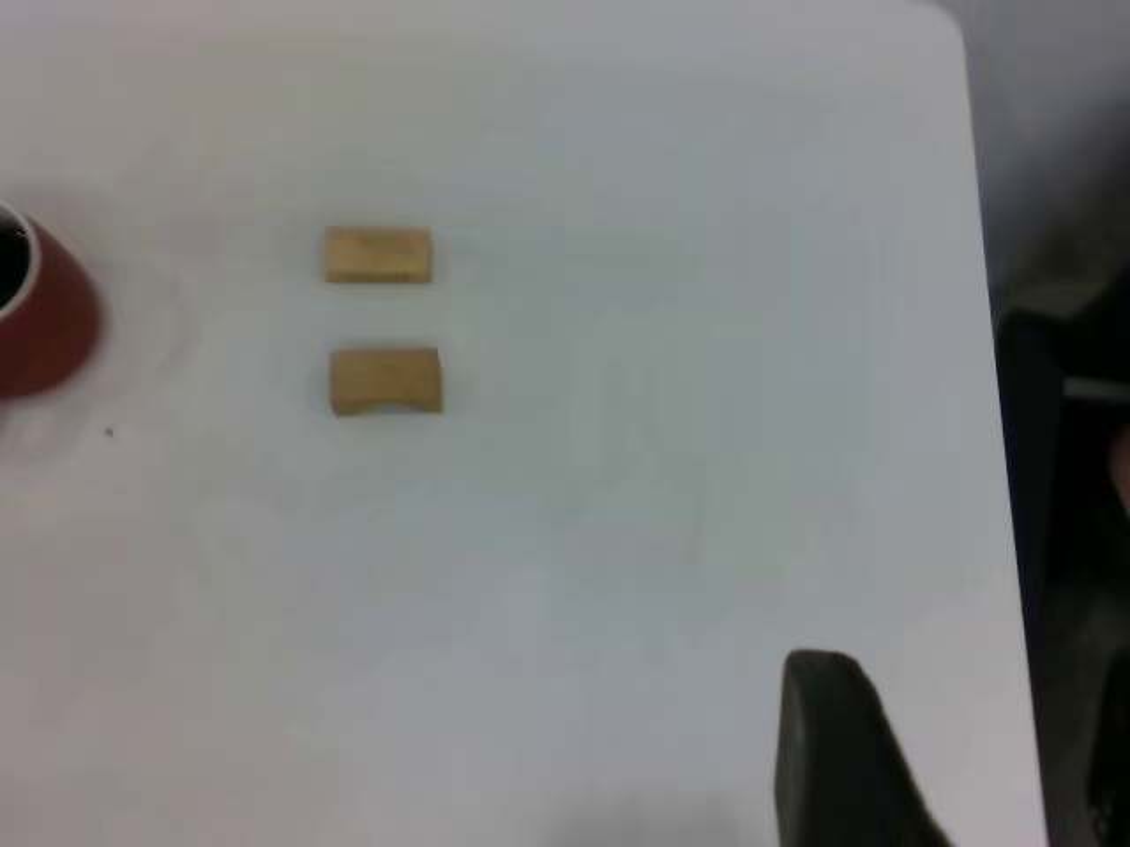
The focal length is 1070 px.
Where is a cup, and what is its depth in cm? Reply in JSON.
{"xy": [37, 318], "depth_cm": 55.4}
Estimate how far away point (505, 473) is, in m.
0.61
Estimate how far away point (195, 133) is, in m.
0.66
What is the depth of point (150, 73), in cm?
67.5
